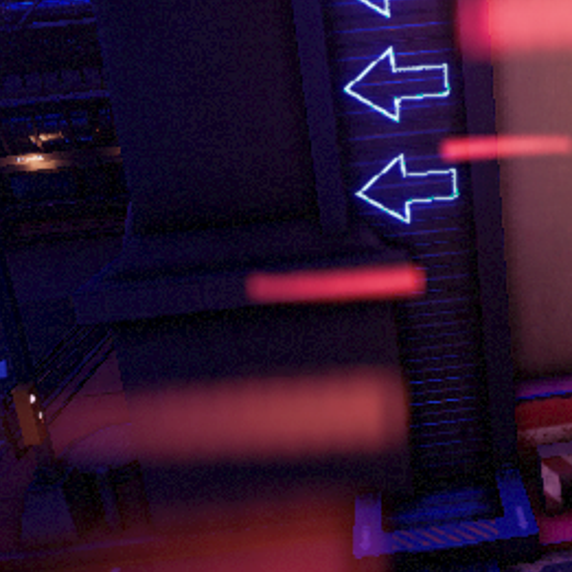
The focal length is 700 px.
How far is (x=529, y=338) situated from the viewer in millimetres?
10861

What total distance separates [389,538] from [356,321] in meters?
2.95

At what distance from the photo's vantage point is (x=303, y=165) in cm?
975

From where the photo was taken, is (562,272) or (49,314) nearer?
(562,272)

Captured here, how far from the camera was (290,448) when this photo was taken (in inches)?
425

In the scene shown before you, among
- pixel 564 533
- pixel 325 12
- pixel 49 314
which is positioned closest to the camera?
pixel 325 12

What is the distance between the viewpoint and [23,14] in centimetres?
3112

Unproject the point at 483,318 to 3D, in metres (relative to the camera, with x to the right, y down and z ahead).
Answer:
(2.89, 0.46, 9.90)

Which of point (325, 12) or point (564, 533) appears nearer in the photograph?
point (325, 12)

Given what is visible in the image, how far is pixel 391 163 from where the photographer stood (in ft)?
31.2

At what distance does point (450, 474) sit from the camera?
11045 mm

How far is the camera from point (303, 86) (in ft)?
29.9

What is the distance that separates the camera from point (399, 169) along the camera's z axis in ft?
31.3

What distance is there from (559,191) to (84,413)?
1061cm

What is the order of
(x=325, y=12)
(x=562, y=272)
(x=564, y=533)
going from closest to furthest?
(x=325, y=12) < (x=564, y=533) < (x=562, y=272)

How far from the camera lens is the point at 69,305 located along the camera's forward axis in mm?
23309

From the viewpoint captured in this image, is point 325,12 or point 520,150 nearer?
point 325,12

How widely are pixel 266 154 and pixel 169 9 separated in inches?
87.5

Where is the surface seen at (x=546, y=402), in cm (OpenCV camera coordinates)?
(409, 180, 1058)

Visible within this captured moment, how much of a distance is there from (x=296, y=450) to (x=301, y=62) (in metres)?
5.56

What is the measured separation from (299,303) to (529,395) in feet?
12.9

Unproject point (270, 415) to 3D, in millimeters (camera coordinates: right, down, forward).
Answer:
(-99, 1799, 10633)

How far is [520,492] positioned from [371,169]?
203 inches
